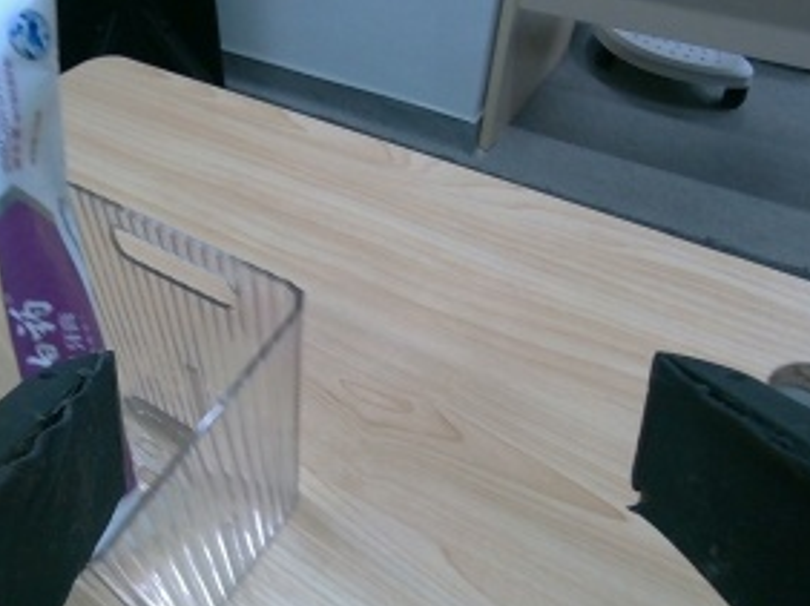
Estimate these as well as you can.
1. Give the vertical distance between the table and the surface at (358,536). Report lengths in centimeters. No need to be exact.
0 cm
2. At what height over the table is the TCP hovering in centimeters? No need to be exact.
15 cm
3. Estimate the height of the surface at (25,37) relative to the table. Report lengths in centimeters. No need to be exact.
17 cm
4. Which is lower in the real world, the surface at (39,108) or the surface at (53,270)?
the surface at (53,270)
